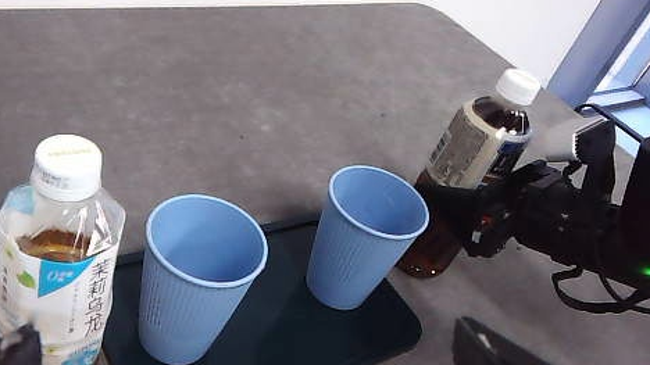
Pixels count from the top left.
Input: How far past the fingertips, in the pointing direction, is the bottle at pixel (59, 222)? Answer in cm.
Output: About 17.0 cm.
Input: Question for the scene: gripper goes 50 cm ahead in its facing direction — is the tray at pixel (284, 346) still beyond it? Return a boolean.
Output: False
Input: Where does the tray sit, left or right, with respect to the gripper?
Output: Right.
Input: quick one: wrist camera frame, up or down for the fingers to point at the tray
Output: Down.
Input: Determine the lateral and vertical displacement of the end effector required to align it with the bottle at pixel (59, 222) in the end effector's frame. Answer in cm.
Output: Left: 9.1 cm / down: 5.0 cm.
